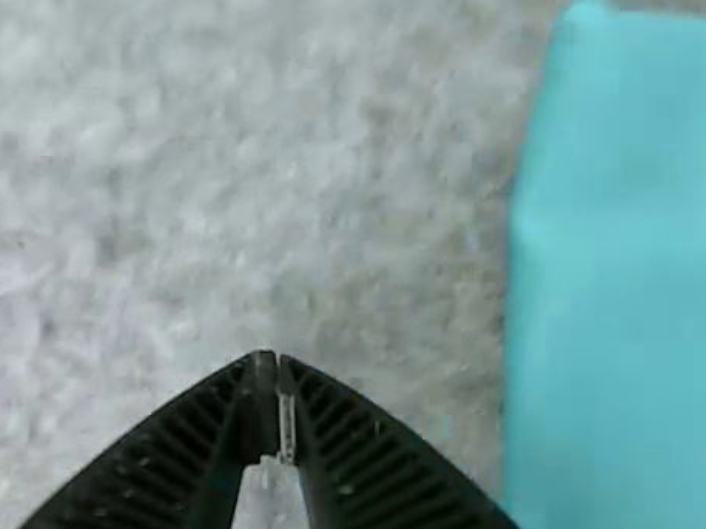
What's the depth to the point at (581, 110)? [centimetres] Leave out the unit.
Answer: 13.5
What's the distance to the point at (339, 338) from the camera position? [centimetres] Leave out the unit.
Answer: 13.8
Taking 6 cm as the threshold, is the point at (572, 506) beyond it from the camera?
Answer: Yes.
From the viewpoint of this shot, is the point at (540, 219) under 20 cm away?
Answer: Yes.
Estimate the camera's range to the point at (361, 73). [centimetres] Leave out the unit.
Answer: 13.3
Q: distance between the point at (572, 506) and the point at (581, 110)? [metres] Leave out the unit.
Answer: 0.077
